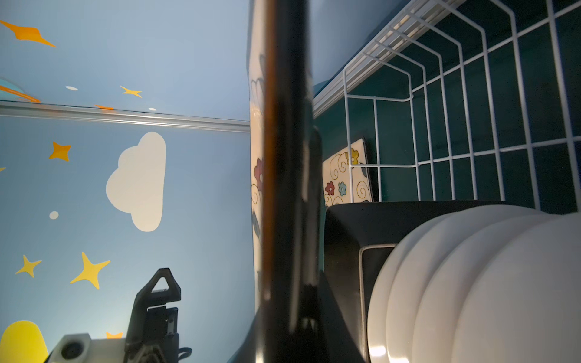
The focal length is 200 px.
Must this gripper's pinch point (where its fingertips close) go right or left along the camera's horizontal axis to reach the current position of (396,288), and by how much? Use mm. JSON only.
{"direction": "right", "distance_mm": 88}

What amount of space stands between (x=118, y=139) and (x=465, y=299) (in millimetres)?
899

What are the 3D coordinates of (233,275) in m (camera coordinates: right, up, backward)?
(-0.215, -0.380, -0.752)

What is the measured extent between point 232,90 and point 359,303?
52.7 centimetres

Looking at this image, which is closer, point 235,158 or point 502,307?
point 502,307

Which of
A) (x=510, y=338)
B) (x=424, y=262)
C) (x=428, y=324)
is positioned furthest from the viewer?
(x=424, y=262)

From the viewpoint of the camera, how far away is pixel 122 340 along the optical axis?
0.284 m

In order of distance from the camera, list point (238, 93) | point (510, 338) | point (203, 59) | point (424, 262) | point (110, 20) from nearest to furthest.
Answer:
point (510, 338)
point (424, 262)
point (110, 20)
point (203, 59)
point (238, 93)

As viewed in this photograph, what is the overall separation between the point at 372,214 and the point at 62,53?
606 millimetres

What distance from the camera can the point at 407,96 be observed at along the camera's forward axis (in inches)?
14.01

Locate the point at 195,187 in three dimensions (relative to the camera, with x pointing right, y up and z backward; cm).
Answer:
(-35.2, -7.5, -74.2)

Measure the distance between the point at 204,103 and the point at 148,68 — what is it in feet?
0.630

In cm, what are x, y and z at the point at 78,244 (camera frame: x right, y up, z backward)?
(-65.3, -22.9, -62.3)

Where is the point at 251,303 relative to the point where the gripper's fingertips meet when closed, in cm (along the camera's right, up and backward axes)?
(-15.0, -43.4, -66.8)

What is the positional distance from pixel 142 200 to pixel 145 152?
0.155 meters

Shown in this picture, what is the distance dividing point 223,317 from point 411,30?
35.85 inches

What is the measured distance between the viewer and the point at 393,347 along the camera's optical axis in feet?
0.533

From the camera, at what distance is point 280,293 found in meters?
0.058

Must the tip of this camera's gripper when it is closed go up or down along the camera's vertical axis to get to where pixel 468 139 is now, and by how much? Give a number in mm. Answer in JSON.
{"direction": "up", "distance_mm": 81}

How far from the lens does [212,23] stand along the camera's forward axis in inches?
13.05

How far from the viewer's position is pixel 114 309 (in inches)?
24.97

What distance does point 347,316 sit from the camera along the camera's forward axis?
0.195 m

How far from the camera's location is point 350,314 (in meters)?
0.194

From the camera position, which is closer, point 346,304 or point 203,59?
point 346,304

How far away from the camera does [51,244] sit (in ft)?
1.980

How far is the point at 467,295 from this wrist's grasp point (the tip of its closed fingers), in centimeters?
12.1

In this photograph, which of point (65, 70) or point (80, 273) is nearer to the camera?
point (65, 70)
